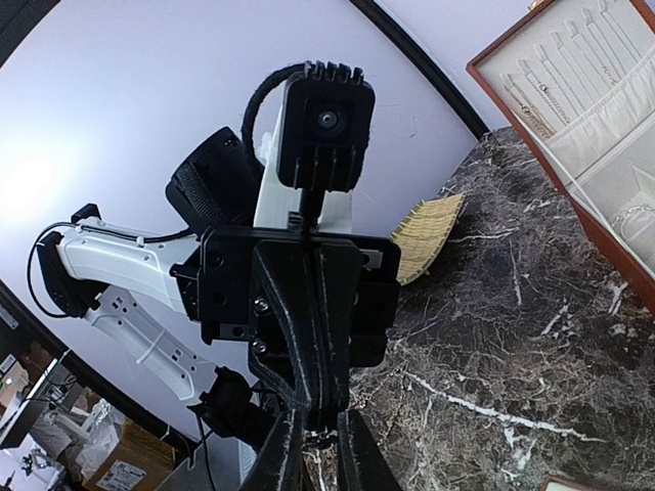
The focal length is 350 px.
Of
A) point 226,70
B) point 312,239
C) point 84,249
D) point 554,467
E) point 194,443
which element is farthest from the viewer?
point 194,443

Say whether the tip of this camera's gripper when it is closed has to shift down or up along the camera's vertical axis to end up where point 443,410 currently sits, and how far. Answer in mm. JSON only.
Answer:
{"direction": "down", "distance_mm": 116}

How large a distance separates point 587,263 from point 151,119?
0.73m

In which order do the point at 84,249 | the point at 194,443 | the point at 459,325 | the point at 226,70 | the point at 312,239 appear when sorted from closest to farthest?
the point at 312,239 < the point at 84,249 < the point at 459,325 < the point at 226,70 < the point at 194,443

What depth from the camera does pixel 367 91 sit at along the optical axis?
0.13 metres

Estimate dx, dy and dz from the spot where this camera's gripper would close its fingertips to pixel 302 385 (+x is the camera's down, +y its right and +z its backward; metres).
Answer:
(-0.010, -0.005, -0.006)

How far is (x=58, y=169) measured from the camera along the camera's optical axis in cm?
55.8

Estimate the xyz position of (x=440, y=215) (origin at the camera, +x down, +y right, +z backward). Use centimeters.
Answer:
(-5.4, 21.3, -58.4)

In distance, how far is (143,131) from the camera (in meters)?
0.60

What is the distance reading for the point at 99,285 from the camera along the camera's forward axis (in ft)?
1.26

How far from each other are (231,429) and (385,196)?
0.54m

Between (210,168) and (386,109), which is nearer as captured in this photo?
(210,168)

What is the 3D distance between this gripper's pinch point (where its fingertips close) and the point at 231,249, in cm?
9.0

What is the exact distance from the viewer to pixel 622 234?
26.1cm

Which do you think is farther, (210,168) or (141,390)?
(141,390)

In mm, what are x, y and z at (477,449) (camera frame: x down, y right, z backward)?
(180, 141, -253)

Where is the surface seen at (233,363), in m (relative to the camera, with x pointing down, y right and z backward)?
(0.239, -0.171, -0.675)

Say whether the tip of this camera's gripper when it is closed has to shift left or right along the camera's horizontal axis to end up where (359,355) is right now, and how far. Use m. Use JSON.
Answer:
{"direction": "right", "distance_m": 0.022}

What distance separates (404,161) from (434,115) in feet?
0.47

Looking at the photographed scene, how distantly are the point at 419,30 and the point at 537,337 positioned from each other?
0.67m

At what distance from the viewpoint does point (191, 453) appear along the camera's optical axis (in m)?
0.67

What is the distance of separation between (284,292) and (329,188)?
0.165ft

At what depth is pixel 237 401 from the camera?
1.521 feet

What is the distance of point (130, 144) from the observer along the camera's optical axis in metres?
0.59

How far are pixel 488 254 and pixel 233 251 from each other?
0.39 metres

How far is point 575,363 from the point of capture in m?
0.23

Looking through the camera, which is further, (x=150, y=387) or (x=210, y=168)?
(x=150, y=387)
